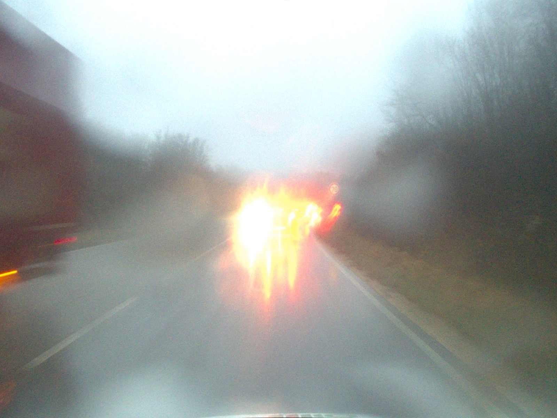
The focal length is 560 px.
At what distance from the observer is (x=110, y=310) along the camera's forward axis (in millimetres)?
7908

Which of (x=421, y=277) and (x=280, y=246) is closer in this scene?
(x=421, y=277)

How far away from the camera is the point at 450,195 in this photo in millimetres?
22513

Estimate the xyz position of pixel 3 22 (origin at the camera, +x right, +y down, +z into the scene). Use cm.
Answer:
(-294, -190, 603)

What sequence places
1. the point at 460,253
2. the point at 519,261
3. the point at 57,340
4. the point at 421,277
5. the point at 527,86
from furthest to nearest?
the point at 460,253, the point at 519,261, the point at 527,86, the point at 421,277, the point at 57,340

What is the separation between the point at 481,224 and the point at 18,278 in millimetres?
19906

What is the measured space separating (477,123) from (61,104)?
14643 millimetres

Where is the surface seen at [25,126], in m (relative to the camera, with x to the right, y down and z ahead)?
(-2.99, -0.93, 6.67)

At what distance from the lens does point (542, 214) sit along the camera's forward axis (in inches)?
620

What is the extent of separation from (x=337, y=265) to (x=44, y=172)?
2796 cm

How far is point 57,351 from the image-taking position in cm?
583

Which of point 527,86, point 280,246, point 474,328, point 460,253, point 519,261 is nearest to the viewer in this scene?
point 474,328

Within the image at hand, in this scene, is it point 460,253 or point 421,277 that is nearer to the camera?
point 421,277

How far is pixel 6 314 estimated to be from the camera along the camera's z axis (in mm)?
6654

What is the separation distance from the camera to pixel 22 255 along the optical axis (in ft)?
22.4

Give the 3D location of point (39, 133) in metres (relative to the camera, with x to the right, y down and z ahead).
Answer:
(-3.01, -0.91, 7.10)

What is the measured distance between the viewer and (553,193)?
1636cm

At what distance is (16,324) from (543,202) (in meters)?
17.2

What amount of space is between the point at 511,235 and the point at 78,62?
1427cm

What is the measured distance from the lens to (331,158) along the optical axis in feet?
112

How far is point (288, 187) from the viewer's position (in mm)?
34206

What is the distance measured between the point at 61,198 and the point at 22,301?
158 cm
